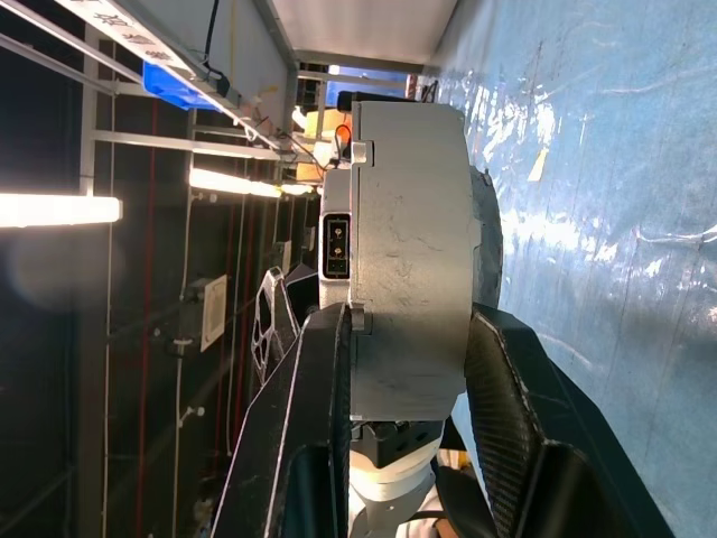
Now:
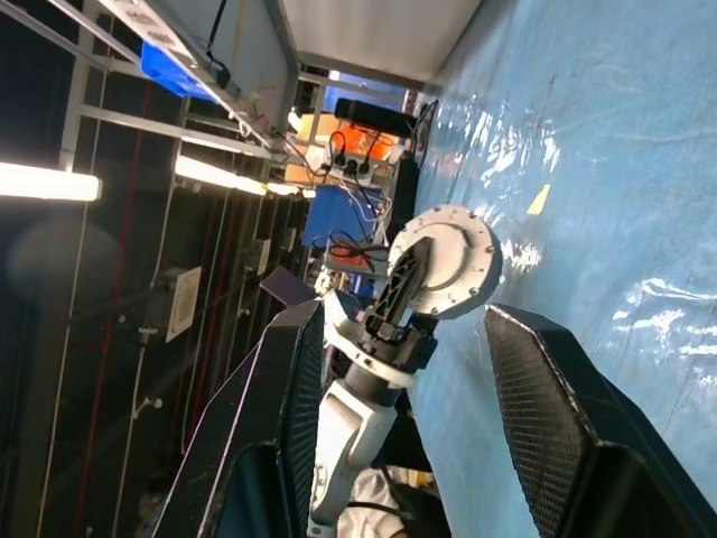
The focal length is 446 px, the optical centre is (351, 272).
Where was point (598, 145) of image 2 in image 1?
[587, 103]
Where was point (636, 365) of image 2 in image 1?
[636, 311]
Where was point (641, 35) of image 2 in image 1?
out of view
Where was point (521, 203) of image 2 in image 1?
[522, 171]
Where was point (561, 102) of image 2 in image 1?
[550, 66]
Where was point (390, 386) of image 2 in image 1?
moved
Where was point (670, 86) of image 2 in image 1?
[647, 35]
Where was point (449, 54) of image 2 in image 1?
[444, 33]
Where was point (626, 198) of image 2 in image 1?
[616, 152]
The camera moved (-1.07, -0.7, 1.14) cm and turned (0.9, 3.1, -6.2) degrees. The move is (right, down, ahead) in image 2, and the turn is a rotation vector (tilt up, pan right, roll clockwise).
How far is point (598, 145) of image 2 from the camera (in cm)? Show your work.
Same point in image 1: (587, 103)
Lens distortion: small
Corrected for the turn = (587, 103) rotated by (-0.9, -3.1, 6.2) degrees = (572, 140)
Parallax in x = 572 − 598 = -26 px
Pixels from centre = 572 − 351 = 221 px
Depth = (focal length × move right − pixels from centre × move ahead) ÷ parallax = (446 × (-1.07) − 221 × 1.14) ÷ (-26) = (-477.22 − 251.94) ÷ (-26) = -729.16 ÷ (-26) = 28.0 cm
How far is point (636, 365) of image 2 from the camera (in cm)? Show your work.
Same point in image 1: (636, 311)
Lens distortion: small
Corrected for the turn = (636, 311) rotated by (-0.9, -3.1, 6.2) degrees = (598, 345)
Parallax in x = 598 − 636 = -38 px
Pixels from centre = 598 − 351 = 247 px
Depth = (focal length × move right − pixels from centre × move ahead) ÷ parallax = (446 × (-1.07) − 247 × 1.14) ÷ (-38) = (-477.22 − 281.58) ÷ (-38) = -758.8 ÷ (-38) = 20.0 cm
